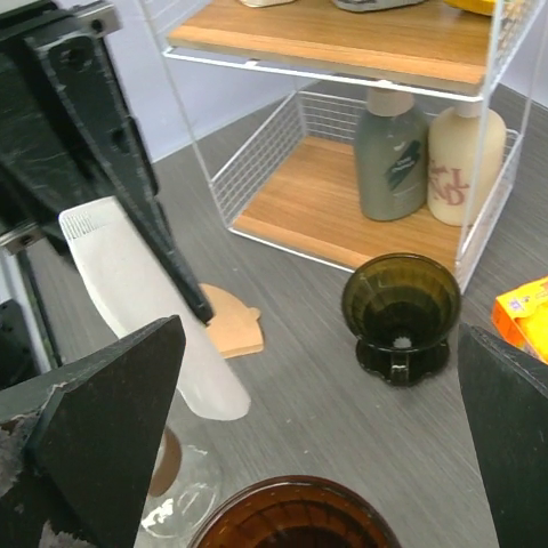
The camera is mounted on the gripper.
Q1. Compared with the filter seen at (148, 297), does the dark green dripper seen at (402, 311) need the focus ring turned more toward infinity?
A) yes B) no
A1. A

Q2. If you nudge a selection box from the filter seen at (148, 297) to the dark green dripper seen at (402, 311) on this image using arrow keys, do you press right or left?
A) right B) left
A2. A

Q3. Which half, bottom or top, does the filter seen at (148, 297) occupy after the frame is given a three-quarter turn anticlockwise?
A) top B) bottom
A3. A

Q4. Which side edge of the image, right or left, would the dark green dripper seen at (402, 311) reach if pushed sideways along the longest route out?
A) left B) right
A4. A

